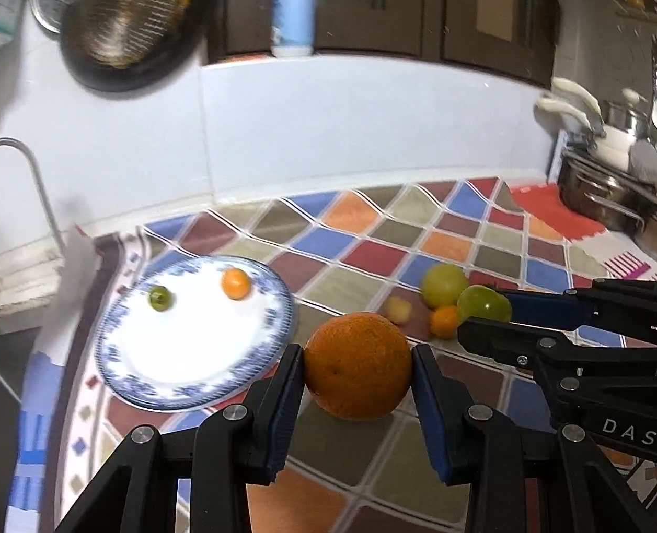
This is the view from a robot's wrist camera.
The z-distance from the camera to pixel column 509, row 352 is 0.124 meters.
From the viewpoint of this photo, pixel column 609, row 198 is 0.459 meters away.
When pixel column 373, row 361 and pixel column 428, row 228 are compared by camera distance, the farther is pixel column 428, row 228.
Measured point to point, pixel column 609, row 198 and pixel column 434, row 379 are 0.674 meters apart.
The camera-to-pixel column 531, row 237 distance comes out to 0.452 meters.
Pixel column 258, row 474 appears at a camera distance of 0.064 meters.
